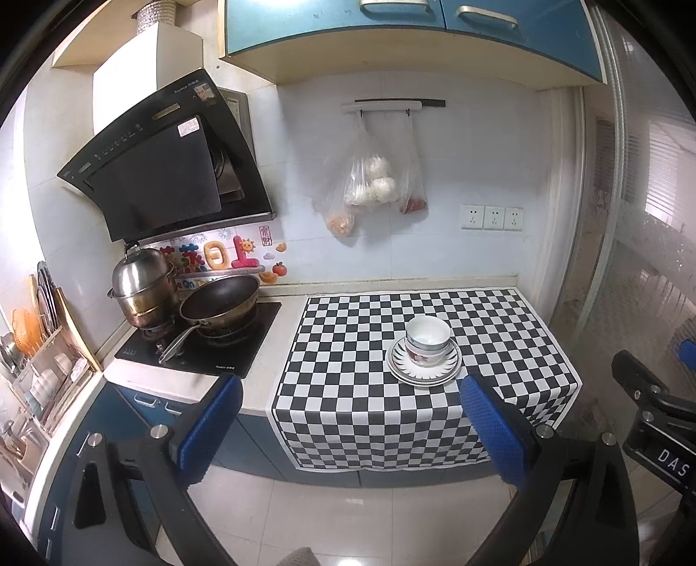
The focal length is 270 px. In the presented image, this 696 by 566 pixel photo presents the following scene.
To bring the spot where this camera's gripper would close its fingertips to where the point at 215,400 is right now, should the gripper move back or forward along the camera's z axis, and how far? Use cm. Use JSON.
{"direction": "back", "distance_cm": 3.9}

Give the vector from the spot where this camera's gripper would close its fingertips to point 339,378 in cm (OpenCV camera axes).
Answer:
(-3.4, 19.3, 58.6)

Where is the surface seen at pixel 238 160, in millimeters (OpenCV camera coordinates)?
(-351, -418, 699)

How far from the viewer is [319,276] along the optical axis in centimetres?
108.5

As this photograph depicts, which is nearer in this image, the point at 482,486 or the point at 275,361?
the point at 275,361

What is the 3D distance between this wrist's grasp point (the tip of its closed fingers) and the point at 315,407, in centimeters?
57.3

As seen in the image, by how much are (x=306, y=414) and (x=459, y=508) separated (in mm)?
978

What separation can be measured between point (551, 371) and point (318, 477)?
0.99 m

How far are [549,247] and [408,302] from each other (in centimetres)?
60.3

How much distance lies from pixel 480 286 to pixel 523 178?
48.5 cm

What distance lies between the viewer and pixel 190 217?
74.1 cm

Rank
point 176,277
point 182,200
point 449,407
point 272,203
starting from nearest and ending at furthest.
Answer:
point 449,407
point 182,200
point 272,203
point 176,277

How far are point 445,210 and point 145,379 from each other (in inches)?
49.32

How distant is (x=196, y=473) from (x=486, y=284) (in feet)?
3.75

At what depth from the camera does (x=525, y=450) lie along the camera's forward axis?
0.06 meters

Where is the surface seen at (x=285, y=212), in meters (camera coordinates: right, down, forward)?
(-0.246, -0.310, 0.943)

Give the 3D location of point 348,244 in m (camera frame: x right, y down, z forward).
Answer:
(-0.014, -0.195, 0.998)

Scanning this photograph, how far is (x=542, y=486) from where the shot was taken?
4.6cm

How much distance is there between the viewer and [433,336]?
662 millimetres

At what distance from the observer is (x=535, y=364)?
2.161 feet

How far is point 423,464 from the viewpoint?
2.421 ft

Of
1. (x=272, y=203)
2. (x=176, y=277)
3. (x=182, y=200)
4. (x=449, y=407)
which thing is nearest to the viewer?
(x=449, y=407)

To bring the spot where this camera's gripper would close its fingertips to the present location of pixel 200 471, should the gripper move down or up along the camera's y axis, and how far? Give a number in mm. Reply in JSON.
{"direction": "down", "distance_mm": 27}

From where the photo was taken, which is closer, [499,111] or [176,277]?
[499,111]

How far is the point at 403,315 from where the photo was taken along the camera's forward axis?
929 mm

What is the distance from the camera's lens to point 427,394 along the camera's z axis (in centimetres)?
63.8
